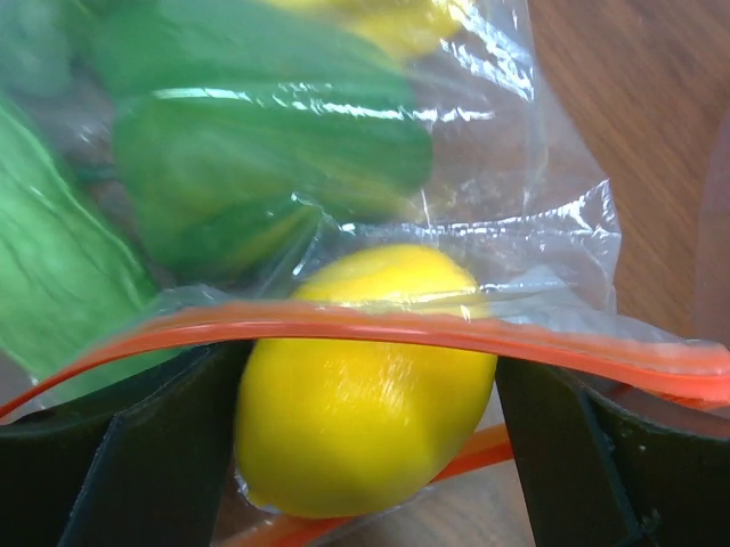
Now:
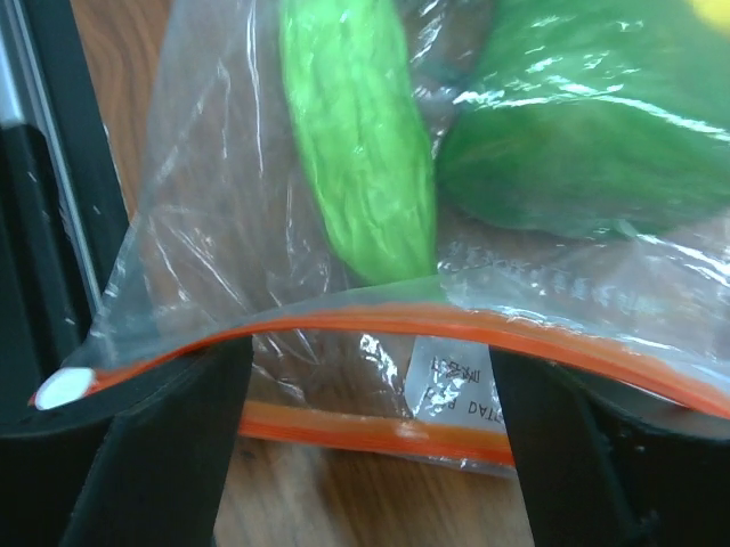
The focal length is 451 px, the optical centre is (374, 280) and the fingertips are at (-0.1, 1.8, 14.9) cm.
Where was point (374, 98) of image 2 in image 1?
[24, 227]
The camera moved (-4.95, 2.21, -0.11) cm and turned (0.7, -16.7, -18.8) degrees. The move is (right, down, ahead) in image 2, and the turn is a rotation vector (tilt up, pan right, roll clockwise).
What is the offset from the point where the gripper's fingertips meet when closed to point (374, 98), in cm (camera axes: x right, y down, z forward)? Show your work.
In image 1: (24, 227)
Lens distortion: small
With the camera's turn undone = (24, 227) rotated by (-0.7, 16.7, 18.8) degrees = (226, 166)
Parallax in x = 226 − 374 = -148 px
Pixels from centre = 226 − 374 = -148 px
Depth = (focal length × move right − pixels from centre × move ahead) ÷ parallax = (451 × (-4.95) − (-148) × (-0.11)) ÷ (-148) = (-2232.45 − 16.28) ÷ (-148) = -2248.73 ÷ (-148) = 15.2 cm
Right of the camera = (x − centre x) × depth ÷ focal length = (374 − 374) × 15.2 ÷ 451 = 0.0 cm
Down from the camera = (y − centre y) × depth ÷ focal length = (98 − 280) × 15.2 ÷ 451 = -6.1 cm
Offset = (right, down, depth) − fingertips = (0.0, -6.1, 15.2) − (-0.1, 1.8, 14.9) = (0.1, -7.9, 0.3) cm
Between the fingers? no
